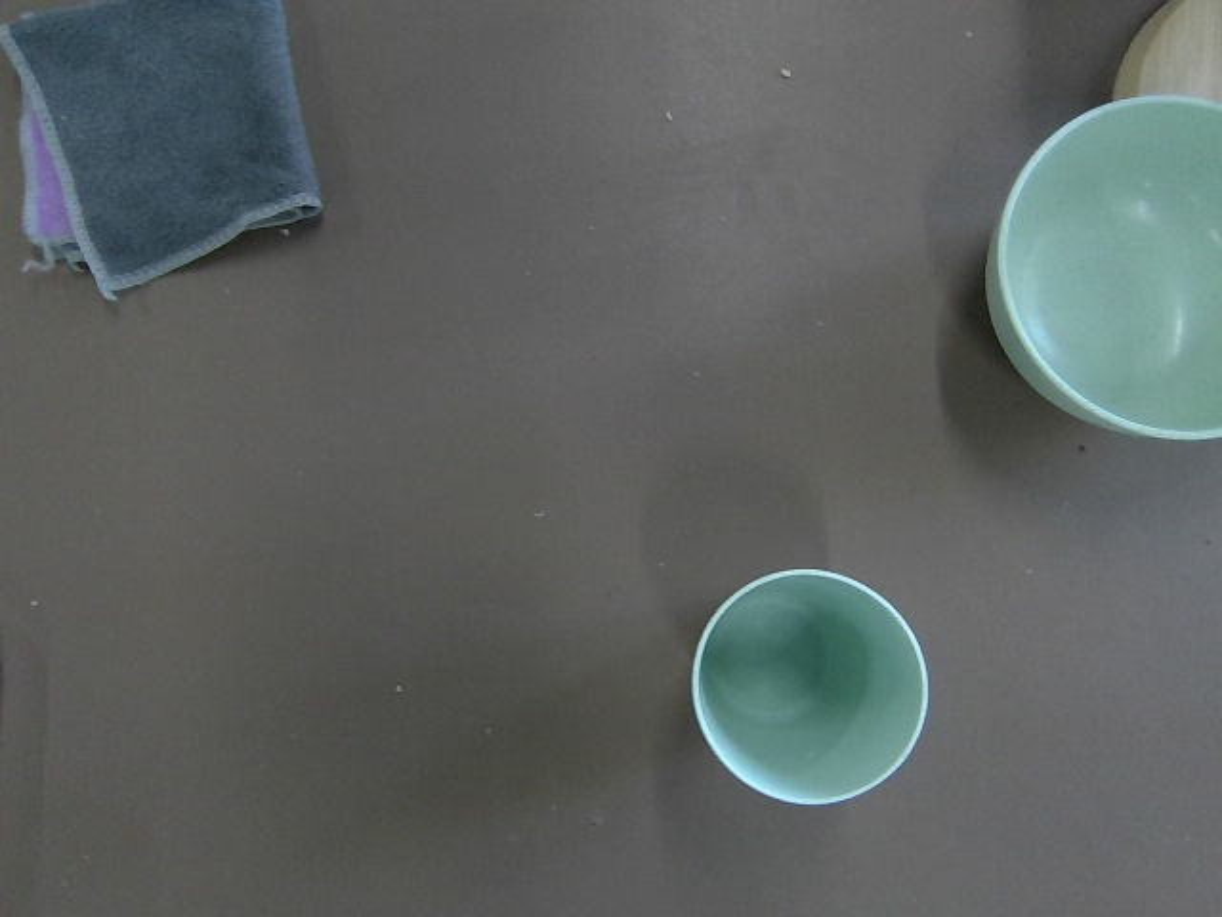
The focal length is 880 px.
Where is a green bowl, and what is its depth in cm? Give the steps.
Location: (1104, 253)
Opposite edges: (1104, 106), (1104, 426)
Apparent size = 426 − 106 = 320 px
Actual size ≈ 12.5 cm
Distance from the camera = focal length × actual size / apparent size = 880 × 12.5 / 320 = 34.4 cm
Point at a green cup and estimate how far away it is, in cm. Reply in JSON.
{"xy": [808, 673], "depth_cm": 37.1}
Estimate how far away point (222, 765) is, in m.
0.373
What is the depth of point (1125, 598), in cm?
37.5
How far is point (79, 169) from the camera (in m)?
0.393
